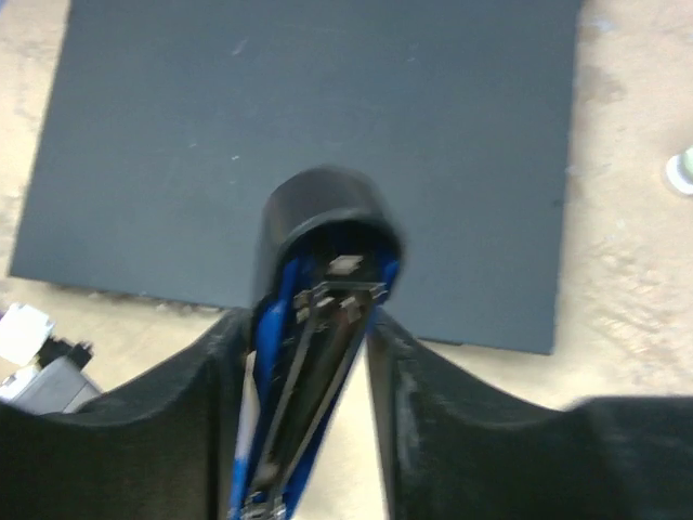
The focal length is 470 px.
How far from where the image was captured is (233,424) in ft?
0.35

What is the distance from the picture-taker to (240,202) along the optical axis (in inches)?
14.21

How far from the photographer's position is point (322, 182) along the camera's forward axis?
9.8 cm

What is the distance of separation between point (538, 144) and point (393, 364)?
278 mm

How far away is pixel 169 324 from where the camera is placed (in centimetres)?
40.2

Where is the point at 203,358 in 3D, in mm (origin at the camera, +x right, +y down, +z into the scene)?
(-30, 21, 97)

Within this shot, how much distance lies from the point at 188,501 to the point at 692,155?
364 millimetres

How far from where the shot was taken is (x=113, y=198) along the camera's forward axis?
1.257ft

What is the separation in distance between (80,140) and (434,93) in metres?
0.30

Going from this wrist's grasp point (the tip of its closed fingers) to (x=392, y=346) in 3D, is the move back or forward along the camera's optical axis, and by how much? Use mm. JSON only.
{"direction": "back", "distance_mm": 41}

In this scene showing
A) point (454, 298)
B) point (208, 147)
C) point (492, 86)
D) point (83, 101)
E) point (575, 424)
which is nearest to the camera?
point (575, 424)

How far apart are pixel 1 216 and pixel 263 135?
1.006ft

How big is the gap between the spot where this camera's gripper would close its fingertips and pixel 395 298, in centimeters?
18.4

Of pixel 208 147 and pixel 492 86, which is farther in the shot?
pixel 208 147

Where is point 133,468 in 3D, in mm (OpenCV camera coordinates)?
(-24, 24, 52)

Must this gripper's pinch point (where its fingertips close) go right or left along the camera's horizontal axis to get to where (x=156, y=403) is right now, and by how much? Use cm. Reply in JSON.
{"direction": "left", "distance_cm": 1.8}

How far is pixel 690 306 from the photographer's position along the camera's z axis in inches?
13.17

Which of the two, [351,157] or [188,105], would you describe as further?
[188,105]

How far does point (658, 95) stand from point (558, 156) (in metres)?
0.11

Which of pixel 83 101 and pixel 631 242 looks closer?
pixel 631 242

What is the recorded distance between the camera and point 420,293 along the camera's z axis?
12.78 inches

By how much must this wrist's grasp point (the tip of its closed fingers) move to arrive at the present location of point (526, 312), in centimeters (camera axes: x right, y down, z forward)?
(12.8, 1.6, 16.2)

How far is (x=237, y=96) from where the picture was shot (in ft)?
1.24

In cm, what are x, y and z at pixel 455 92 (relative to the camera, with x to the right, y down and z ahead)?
(7.8, -12.0, 34.6)

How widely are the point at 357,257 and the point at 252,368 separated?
4.5cm

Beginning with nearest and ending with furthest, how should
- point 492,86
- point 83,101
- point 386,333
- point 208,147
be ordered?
point 386,333, point 492,86, point 208,147, point 83,101

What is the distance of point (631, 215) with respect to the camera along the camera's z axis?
13.83 inches
